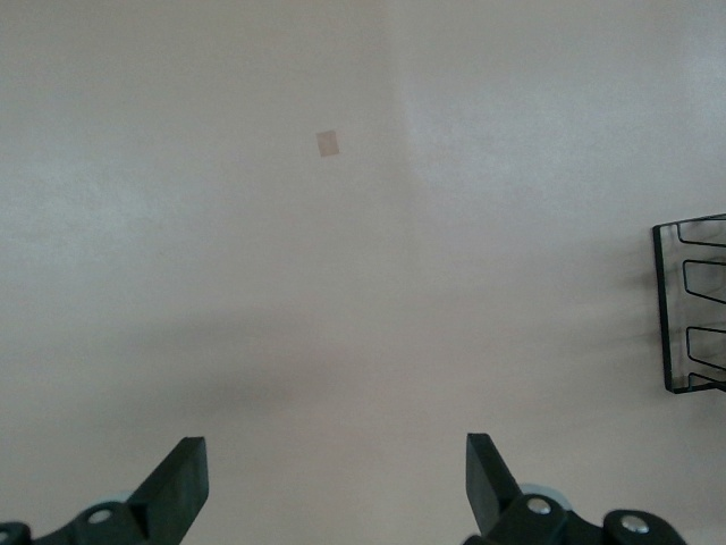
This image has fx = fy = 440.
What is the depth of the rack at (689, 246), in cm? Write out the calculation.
Physical size ≈ 22.9 cm
Opposite edges: (689, 219), (689, 391)
Apparent size = 391 - 219 = 172 px
Distance from the camera = focal length · physical size / apparent size = 440 · 22.9 / 172 = 58.6 cm
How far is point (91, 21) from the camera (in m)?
0.525
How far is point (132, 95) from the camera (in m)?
0.535
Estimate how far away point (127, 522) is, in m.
0.102
